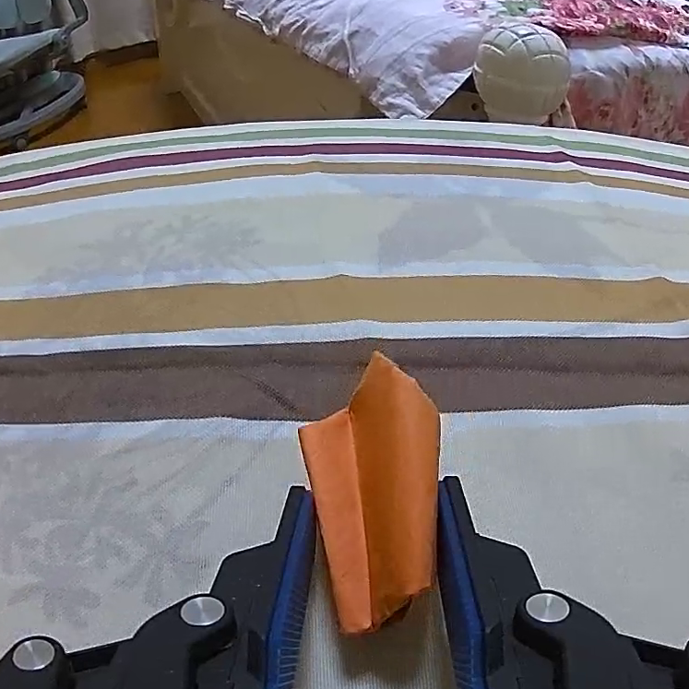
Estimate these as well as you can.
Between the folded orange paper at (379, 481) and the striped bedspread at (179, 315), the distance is 0.107 meters.
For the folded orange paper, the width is 0.026 meters.
